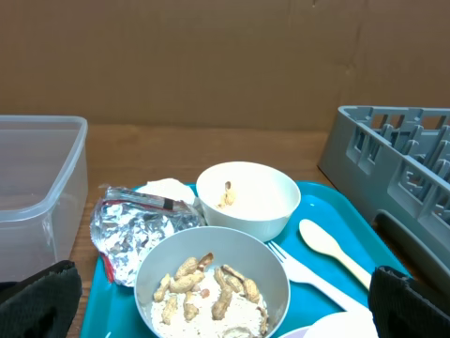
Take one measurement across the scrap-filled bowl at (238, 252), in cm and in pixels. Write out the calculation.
Actual span ≈ 12.1 cm
Opposite edges: (135, 281), (288, 281)
Apparent span = 288 - 135 = 153 px
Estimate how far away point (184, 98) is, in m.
0.589
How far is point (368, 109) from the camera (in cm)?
48.7
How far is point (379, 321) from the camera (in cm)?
9.0
